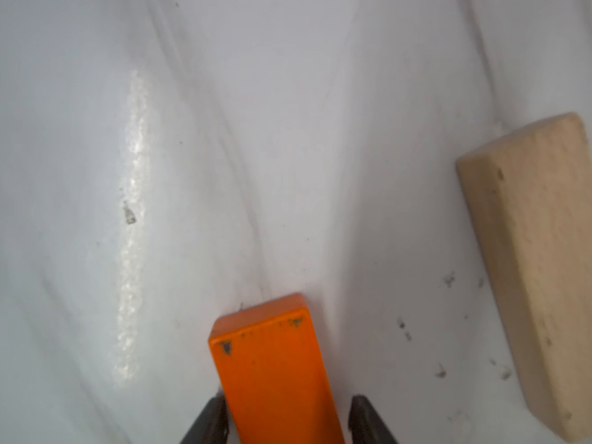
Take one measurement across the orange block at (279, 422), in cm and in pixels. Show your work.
Physical span ≈ 2.7 cm
Opposite edges: (239, 434), (334, 407)
Span in the image = √((334 - 239)² + (434 - 407)²) = 99 px
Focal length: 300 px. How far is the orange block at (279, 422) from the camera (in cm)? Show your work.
Depth = focal length × physical span / span in the image = 300 × 2.7 / 99 = 8.2 cm
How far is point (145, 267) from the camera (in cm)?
8.9
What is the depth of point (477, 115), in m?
0.092
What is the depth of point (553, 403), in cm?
9.2
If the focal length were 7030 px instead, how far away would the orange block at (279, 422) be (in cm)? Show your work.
Depth = focal length × physical span / span in the image = 7030 × 2.7 / 99 = 191.7 cm
